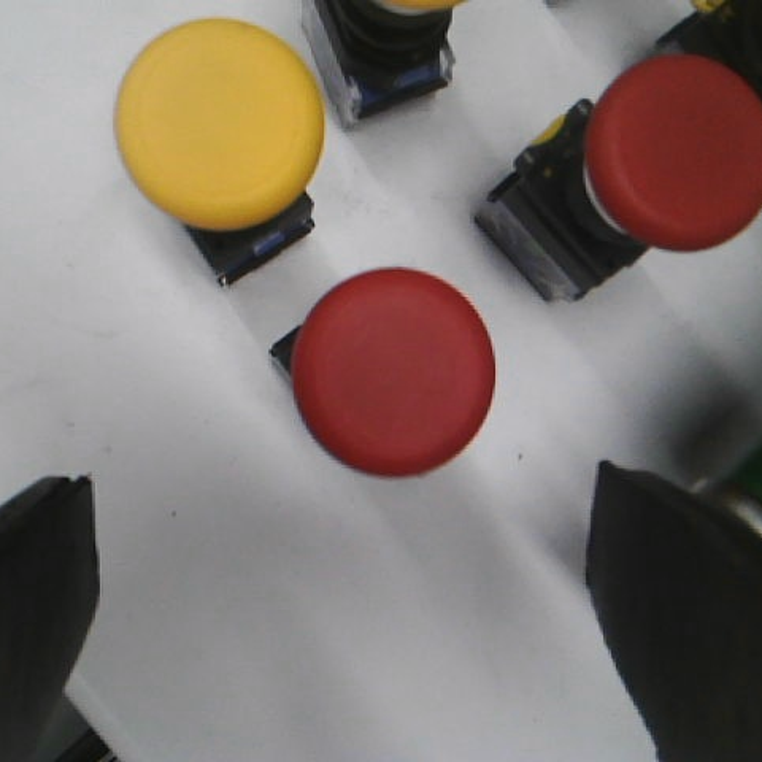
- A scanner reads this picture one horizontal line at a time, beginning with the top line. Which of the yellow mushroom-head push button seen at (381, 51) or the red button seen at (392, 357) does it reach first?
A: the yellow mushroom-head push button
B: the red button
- A
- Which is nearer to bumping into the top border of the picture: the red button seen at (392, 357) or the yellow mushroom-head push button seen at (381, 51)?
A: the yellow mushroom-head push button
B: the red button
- A
